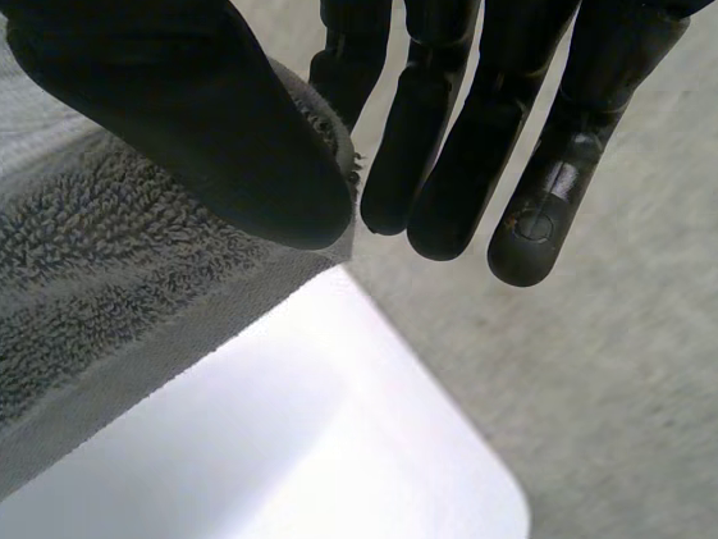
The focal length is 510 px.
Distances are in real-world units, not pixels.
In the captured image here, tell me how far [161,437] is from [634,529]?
617mm

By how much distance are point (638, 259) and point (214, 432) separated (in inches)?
19.39

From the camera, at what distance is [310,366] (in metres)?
0.528

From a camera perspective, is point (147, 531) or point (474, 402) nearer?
point (147, 531)

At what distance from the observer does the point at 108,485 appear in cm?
31.2

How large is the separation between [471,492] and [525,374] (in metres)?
0.165

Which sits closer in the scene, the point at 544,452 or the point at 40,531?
the point at 40,531

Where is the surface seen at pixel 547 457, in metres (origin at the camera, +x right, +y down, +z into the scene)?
(0.253, 0.253, 0.671)

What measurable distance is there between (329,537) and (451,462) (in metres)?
0.239

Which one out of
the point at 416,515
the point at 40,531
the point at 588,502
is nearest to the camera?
the point at 40,531

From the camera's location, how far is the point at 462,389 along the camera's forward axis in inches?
27.45

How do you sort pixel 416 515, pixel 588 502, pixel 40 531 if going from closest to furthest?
1. pixel 40 531
2. pixel 416 515
3. pixel 588 502

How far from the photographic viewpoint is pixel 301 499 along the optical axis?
1.345 feet

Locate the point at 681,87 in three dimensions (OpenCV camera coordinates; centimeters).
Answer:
(34.1, -19.2, 52.3)

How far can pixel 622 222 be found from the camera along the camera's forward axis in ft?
1.881

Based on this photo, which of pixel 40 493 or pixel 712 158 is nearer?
pixel 40 493

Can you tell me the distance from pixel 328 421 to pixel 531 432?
32.5 cm

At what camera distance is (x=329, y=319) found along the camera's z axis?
61.3 centimetres

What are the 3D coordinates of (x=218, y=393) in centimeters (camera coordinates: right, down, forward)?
(-11.7, 10.3, 41.9)

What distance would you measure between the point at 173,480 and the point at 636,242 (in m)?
0.531

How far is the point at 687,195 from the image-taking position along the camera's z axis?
0.542 m

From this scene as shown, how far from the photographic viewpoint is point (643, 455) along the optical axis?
62.2 centimetres

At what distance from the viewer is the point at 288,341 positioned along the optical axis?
529mm
